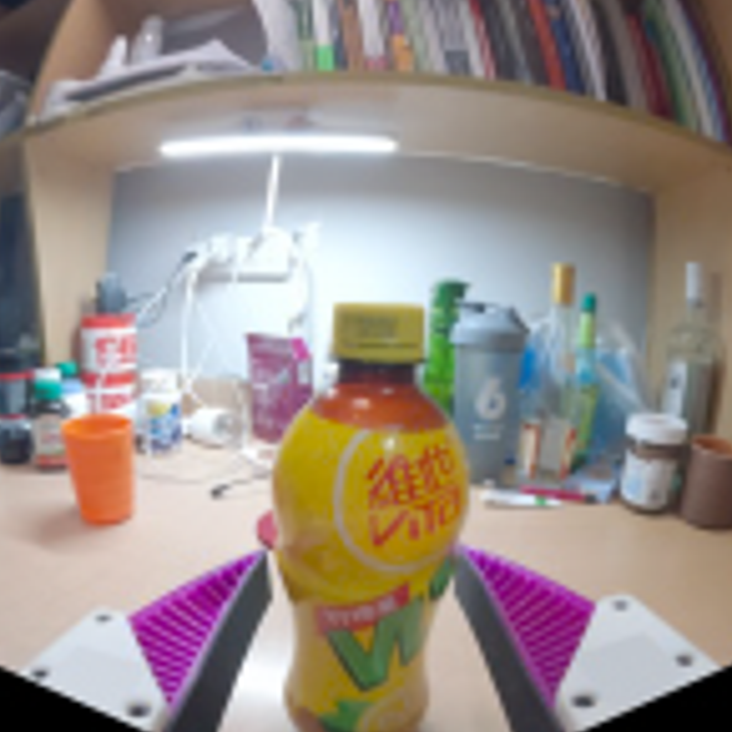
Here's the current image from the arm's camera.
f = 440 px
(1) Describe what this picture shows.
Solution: A yellow Vita drink bottle stands between two purple-ribbed gripper fingers at a cluttered wooden desk, with cups, bottles and jars behind it and a shelf of books above.
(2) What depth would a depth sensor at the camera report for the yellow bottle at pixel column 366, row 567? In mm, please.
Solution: 119 mm
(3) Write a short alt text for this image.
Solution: Gripper at a yellow drink bottle on a cluttered desk
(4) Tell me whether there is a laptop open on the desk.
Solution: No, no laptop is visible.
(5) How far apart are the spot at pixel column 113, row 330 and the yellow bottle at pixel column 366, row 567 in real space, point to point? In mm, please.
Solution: 649 mm
